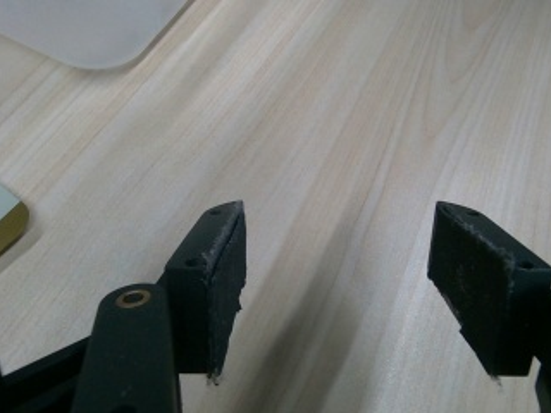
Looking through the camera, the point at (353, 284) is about 5.4in away.
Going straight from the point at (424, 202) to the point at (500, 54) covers 4.2in.
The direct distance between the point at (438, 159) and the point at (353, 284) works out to 2.8in.
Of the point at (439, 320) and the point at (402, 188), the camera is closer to the point at (439, 320).
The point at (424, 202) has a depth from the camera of 6.0in.
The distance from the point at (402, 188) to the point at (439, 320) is 2.1in.
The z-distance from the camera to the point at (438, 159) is 6.3in.
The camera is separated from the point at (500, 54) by 7.5in.
